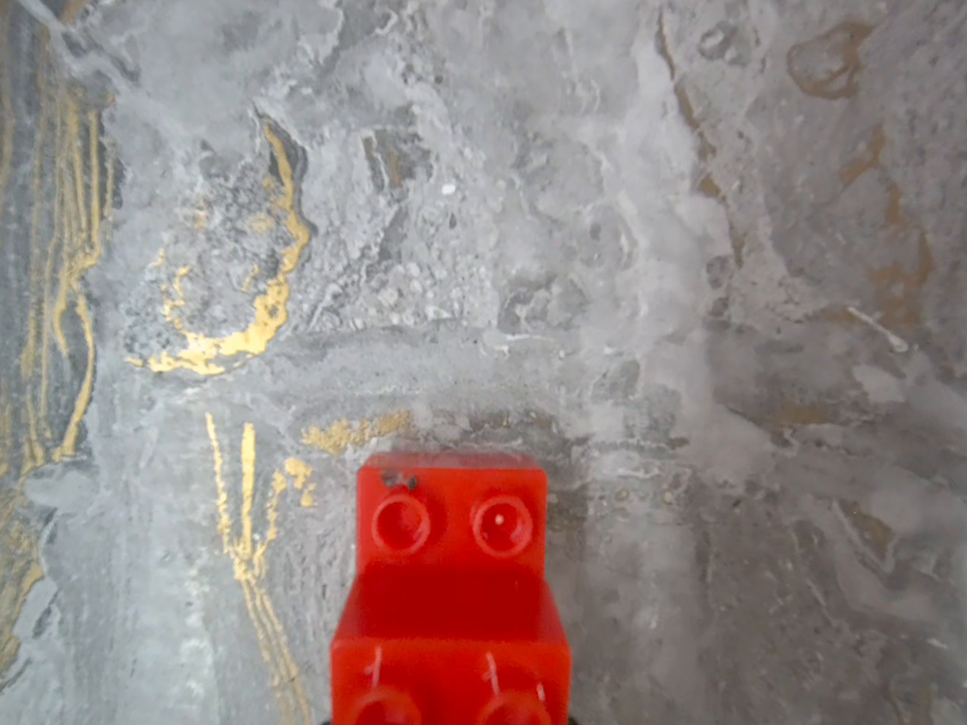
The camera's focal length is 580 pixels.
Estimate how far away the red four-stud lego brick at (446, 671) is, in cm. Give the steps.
True size ~ 3.2 cm
Edges: (331, 668), (569, 675)
Size in the image = sqrt((569 - 331)**2 + (675 - 668)**2) = 238 px
Distance = focal length * true size / size in the image = 580 * 3.2 / 238 = 7.8 cm
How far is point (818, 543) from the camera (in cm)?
12.0
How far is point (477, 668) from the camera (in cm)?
7.8
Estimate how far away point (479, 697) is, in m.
0.078
